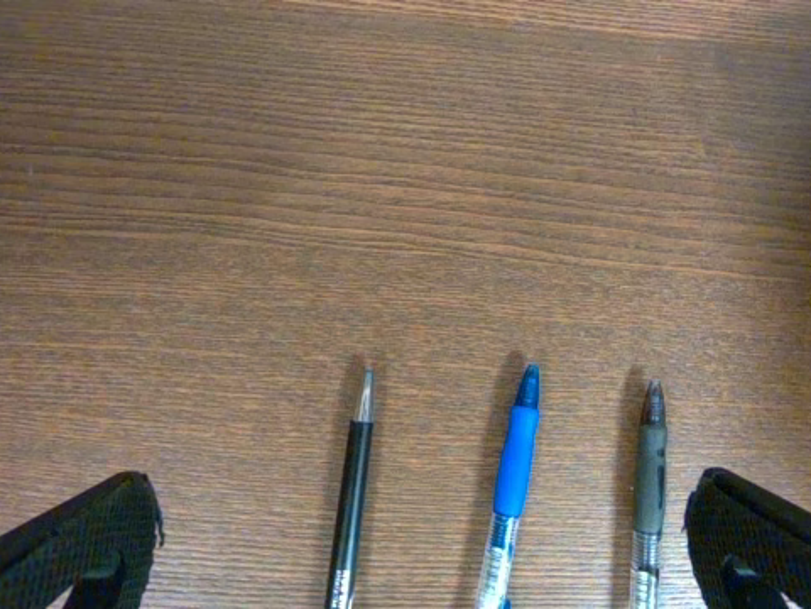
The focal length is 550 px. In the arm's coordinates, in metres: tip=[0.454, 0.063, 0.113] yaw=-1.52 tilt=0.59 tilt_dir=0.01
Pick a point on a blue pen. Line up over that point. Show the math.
Blue pen: at (516, 466)
Where the gripper would land: (418, 431)
Offset right in the image ≈ 0.036 m
Offset up in the image ≈ -0.012 m
Image right, in the arm's axes = (cos(yaw), sin(yaw)) = (cos(-1.52), sin(-1.52)) = (0.051, -0.999)
Image up, in the arm's axes = (-sin(yaw), cos(yaw)) = (0.999, 0.051)
Move = offset right · image right + offset up · image up = 0.036 · (0.051, -0.999) + (-0.012) · (0.999, 0.051) = (-0.010, -0.037) m
Goal = tip + move = (0.454, 0.063) + (-0.010, -0.037) = (0.444, 0.026) m
Distance to move = √((-0.010)² + (-0.037)²) = 0.038 m
Lined up already (within 0.02 m)? 0.038 ≥ 0.02, so no
